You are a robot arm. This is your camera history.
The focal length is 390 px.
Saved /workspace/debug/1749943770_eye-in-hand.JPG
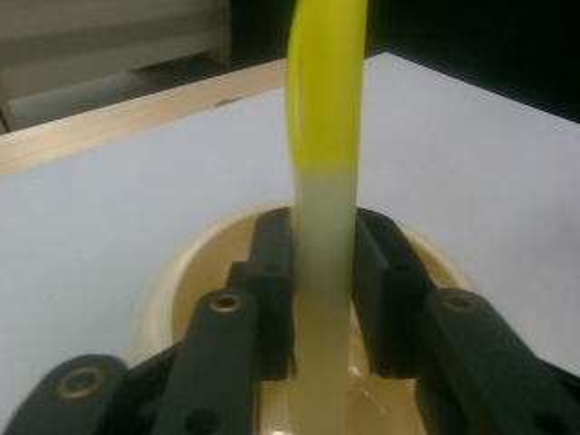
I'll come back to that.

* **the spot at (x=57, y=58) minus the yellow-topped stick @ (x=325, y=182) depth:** 117.2 centimetres
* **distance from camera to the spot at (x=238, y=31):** 146.5 centimetres
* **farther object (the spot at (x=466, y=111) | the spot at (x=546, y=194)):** the spot at (x=466, y=111)
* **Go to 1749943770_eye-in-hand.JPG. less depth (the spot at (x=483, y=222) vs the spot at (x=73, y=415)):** the spot at (x=73, y=415)
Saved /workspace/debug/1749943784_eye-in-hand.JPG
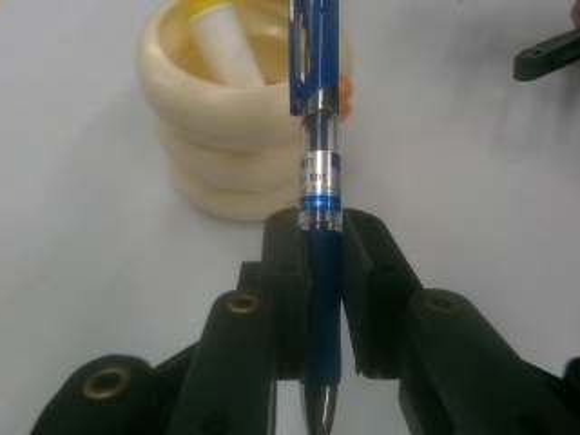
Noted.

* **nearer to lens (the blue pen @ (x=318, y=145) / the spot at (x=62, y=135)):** the blue pen @ (x=318, y=145)
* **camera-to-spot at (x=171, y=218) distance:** 23.7 centimetres
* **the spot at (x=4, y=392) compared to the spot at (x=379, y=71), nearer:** the spot at (x=4, y=392)
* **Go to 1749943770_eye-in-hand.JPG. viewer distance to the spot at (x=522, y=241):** 27.7 centimetres
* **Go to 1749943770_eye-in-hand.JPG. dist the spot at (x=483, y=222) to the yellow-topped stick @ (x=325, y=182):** 24.1 centimetres
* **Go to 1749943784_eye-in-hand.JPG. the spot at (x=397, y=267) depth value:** 7.9 centimetres
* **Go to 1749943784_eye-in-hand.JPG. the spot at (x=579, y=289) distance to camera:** 23.5 centimetres
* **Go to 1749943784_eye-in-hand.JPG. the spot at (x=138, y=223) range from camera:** 23.4 centimetres
